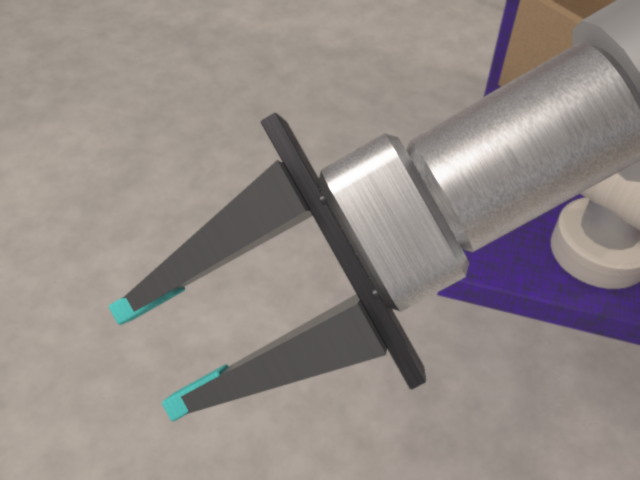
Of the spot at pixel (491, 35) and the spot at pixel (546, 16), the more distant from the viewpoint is the spot at pixel (491, 35).
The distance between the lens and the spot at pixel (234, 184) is 168.3 cm.
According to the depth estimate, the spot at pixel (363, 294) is 23.0 cm from the camera.
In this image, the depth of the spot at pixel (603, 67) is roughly 21.2 cm.
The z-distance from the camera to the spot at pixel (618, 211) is 61.0 cm.
